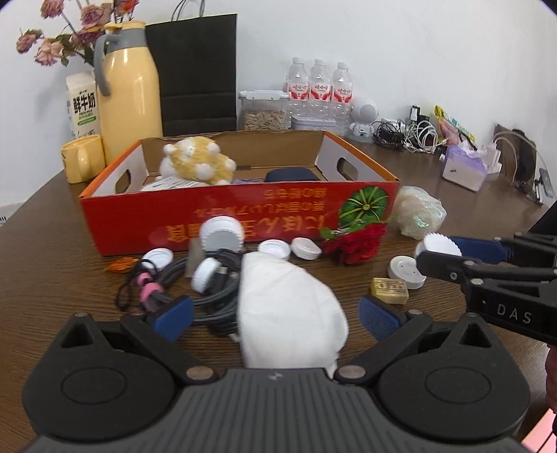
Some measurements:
**Between pixel (68,192) and pixel (458,312), which is nearer the lens? Tell me briefly.**
Pixel (458,312), I think.

**Is pixel (121,159) less than 200 millimeters away from where the picture was taken?**
No.

**Could you figure out which of pixel (321,207) and pixel (143,79) is farther away? Answer in a sentence.**
Pixel (143,79) is the more distant one.

**Is it the case that pixel (325,216) is closer to the camera than pixel (69,187)?**
Yes.

